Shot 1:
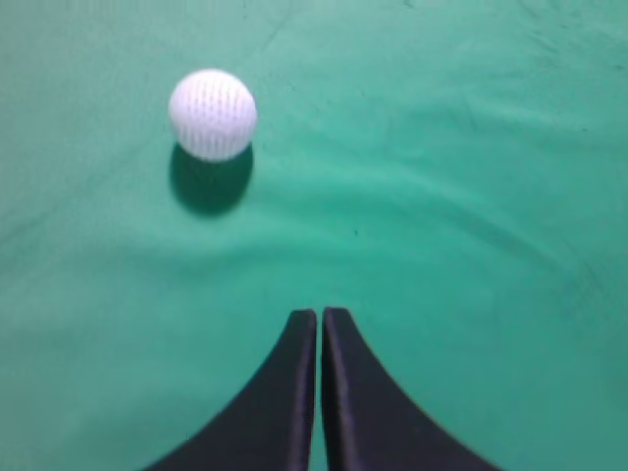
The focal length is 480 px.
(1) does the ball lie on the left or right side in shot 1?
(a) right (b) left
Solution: b
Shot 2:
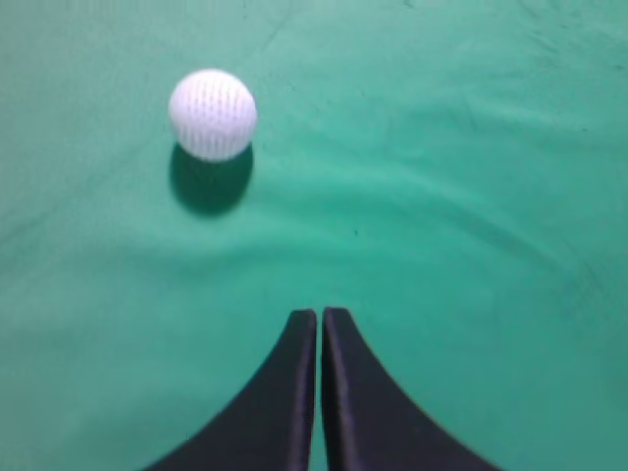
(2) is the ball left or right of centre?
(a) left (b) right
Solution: a
